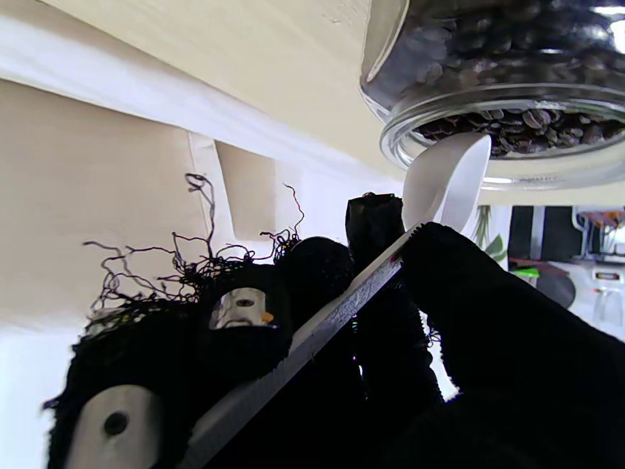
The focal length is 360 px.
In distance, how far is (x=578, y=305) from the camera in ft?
8.07

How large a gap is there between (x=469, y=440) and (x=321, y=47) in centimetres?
33.2

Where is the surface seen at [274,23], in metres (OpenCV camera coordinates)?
(-0.031, -0.176, 0.296)

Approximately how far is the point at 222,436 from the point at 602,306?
2.90 metres

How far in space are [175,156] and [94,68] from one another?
0.11 meters

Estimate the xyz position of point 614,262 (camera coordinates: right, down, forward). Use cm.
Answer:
(167.5, 15.3, 191.8)

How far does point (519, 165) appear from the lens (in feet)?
0.52

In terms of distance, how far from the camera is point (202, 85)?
0.42 m

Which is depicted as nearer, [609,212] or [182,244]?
[182,244]

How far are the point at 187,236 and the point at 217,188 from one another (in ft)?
0.23

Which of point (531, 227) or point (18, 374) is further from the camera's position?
point (531, 227)

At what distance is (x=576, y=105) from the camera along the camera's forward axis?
0.10 metres

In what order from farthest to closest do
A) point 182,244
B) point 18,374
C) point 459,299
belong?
point 182,244 → point 18,374 → point 459,299

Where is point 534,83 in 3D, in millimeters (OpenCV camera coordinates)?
(60, -41, 94)

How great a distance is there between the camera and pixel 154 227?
14.65 inches

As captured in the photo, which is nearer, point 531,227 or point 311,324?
point 311,324

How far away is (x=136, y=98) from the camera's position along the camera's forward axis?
36.7 centimetres

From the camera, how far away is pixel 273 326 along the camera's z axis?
0.07 meters

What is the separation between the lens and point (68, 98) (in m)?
0.33

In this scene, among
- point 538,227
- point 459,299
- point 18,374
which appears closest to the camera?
point 459,299

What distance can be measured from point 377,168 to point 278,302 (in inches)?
24.00

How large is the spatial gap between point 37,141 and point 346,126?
0.34 metres

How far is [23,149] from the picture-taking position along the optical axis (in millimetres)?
302
